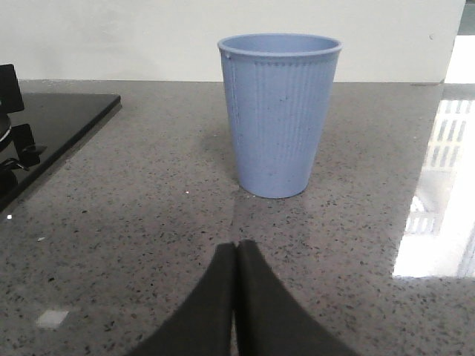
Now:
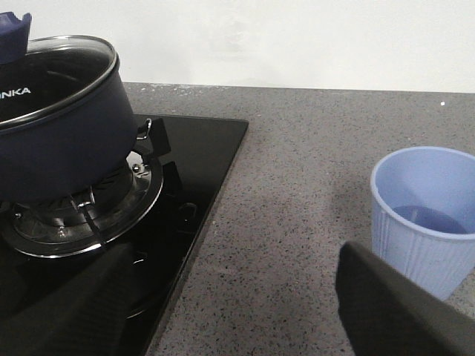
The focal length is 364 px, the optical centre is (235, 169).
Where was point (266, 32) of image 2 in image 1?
[139, 20]
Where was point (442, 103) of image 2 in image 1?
hidden
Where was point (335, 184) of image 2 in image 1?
[206, 131]
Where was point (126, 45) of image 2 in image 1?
out of view
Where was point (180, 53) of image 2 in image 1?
[50, 43]
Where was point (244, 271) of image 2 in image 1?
[97, 190]
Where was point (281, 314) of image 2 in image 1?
[137, 216]
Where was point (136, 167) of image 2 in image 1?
out of view
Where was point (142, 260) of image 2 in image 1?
out of view
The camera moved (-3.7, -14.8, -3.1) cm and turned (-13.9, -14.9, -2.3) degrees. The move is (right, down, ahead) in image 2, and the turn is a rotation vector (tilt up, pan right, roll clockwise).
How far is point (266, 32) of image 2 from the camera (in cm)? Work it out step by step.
Same point in image 1: (139, 20)
Lens distortion: small
Corrected for the turn = (139, 20) rotated by (13.9, 14.9, 2.3) degrees = (238, -92)
Parallax in y = -92 - 32 = -124 px
Pixels from centre = -92 - 169 = -261 px
Depth = (focal length * move down - pixels from centre * move ahead) / parallax = (364 * (-14.8) - (-261) * (-3.1)) / (-124) = (-5387.2 - 809.1) / (-124) = -6196.3 / (-124) = 50.0 cm
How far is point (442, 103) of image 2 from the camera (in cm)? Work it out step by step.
Same point in image 1: hidden, so can't triangulate
Depth by eye ~ 48.0 cm
